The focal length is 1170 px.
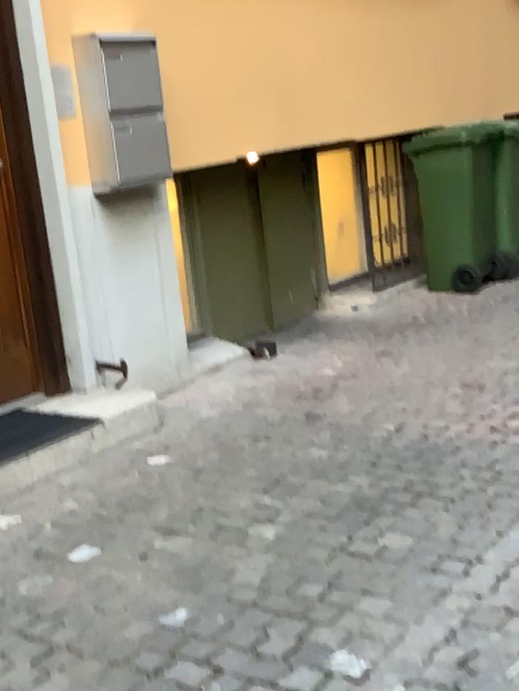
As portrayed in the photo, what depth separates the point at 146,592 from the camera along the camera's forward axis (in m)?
3.25

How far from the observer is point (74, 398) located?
4.93 metres

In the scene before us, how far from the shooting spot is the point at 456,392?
16.4ft

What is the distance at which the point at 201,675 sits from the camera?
9.15 feet

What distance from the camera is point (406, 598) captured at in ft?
10.3

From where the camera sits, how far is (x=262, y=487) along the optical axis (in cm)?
403
